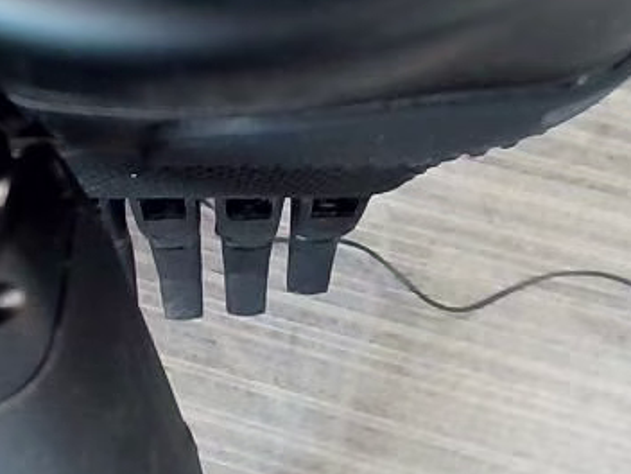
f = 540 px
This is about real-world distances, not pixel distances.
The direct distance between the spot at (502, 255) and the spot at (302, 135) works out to 24 inches.
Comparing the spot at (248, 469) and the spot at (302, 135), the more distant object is the spot at (248, 469).
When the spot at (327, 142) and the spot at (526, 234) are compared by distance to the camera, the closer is the spot at (327, 142).
